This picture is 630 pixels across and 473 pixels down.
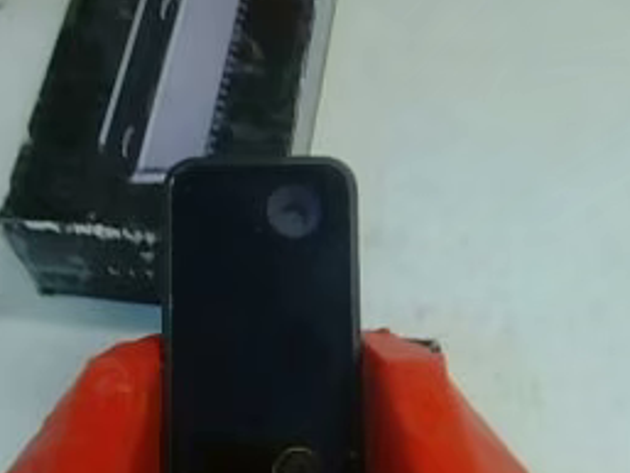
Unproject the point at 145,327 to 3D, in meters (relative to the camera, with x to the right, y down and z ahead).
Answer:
(-0.036, 0.019, 0.154)

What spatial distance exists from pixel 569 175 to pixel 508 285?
3.1 cm

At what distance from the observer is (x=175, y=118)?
15.5 centimetres

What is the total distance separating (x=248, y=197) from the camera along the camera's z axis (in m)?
0.117

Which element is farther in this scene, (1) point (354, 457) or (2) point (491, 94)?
(2) point (491, 94)

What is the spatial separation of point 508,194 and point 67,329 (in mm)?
100

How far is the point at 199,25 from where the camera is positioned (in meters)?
0.169

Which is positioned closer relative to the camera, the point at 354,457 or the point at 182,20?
the point at 354,457

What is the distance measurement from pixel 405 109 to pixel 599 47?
1.84 inches

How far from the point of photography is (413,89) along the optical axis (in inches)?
7.35

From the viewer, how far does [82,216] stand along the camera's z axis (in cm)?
14.1

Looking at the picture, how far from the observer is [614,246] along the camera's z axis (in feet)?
0.523

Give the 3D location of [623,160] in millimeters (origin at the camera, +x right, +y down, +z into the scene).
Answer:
(66, -15, 171)

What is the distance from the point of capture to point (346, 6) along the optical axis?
0.669 feet

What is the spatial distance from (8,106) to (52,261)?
0.200 ft

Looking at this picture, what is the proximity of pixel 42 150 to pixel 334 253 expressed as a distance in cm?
7.0

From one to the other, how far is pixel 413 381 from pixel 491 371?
0.165ft

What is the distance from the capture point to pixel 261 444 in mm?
105

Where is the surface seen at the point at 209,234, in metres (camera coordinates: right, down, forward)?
(-0.016, 0.000, 0.115)

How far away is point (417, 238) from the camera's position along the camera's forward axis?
0.163 m
